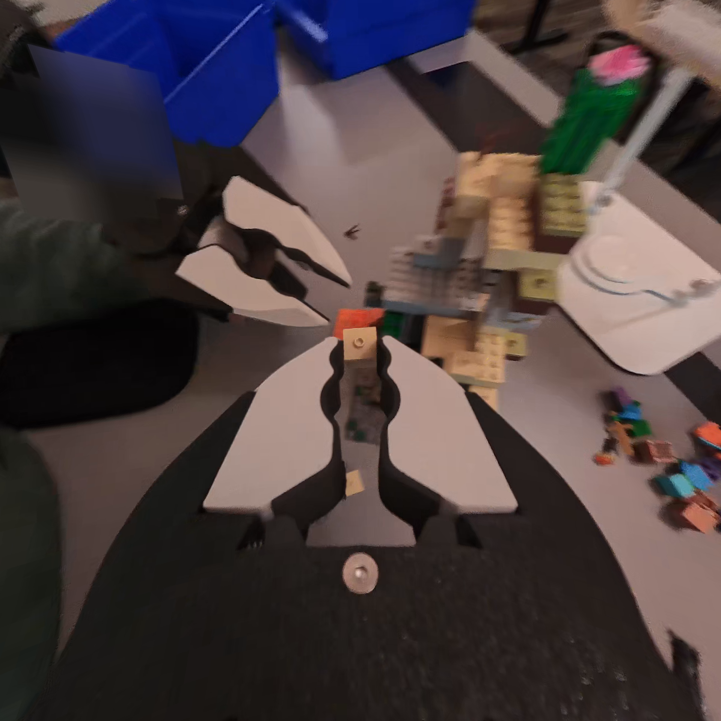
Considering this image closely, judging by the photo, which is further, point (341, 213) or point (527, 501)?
point (341, 213)

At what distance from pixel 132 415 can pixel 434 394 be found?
303mm

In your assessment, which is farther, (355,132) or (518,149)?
(355,132)

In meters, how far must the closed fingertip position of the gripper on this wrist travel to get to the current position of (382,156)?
0.386

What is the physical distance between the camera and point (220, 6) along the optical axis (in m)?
0.422

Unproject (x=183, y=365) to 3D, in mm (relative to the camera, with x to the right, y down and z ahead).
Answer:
(-168, 5, 288)

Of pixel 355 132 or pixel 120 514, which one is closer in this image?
pixel 120 514

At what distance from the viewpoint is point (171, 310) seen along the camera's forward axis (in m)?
0.306

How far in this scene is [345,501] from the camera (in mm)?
245

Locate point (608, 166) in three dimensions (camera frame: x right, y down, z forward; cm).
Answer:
(32.1, -25.1, 39.2)

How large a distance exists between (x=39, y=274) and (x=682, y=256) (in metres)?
0.633

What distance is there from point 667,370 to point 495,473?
328 mm

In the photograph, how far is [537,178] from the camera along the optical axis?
0.136 meters

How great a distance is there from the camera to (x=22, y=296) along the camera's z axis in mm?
274

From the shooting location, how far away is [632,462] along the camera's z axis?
249mm

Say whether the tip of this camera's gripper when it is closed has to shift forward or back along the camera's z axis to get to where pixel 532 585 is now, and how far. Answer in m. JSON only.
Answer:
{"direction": "back", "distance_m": 0.096}

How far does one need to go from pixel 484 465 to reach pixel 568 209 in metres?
0.113

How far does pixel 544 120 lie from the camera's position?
0.435 meters

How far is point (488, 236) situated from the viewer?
143 millimetres

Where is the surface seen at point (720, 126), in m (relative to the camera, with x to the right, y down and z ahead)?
(1.457, -0.947, 1.226)

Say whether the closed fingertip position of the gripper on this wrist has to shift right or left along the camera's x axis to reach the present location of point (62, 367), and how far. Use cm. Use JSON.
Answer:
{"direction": "left", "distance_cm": 27.7}

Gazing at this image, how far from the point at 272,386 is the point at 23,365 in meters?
0.342

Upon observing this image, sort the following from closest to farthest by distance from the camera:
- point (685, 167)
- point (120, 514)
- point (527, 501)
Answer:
point (527, 501)
point (120, 514)
point (685, 167)

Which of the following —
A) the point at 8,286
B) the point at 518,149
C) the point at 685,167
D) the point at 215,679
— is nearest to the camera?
the point at 215,679

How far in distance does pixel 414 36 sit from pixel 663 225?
481 millimetres

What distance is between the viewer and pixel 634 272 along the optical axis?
312 millimetres

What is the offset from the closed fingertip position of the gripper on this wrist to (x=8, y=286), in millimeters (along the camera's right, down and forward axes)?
(-312, -57, 124)
